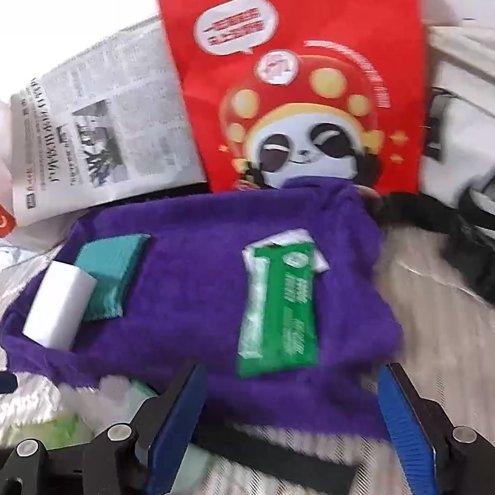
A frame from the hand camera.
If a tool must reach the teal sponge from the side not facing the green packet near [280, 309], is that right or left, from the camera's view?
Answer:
Left
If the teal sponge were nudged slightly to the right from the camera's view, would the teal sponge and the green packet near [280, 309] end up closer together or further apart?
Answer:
Closer together
